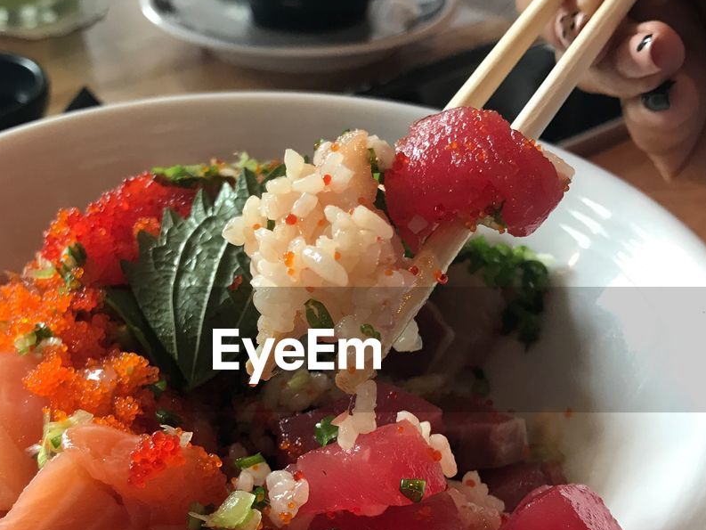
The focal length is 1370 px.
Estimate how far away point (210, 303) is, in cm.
37.1
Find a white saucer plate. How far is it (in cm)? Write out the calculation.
Location: (291, 48)
Opposite edges: (148, 19), (442, 28)
Apparent span = sqrt((442 - 148)^2 + (28 - 19)^2) = 294 px
Physical span: about 12.9 cm
Distance from the camera = focal length * physical span / apparent span = 1370 * 12.9 / 294 = 60.1 cm
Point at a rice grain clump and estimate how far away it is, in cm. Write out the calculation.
Location: (327, 249)
Opposite edges: (318, 146), (343, 390)
Apparent span = sqrt((343 - 318)^2 + (390 - 146)^2) = 245 px
Physical span: about 5.5 cm
Distance from the camera = focal length * physical span / apparent span = 1370 * 5.5 / 245 = 30.8 cm
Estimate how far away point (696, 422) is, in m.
0.332
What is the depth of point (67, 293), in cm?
36.1
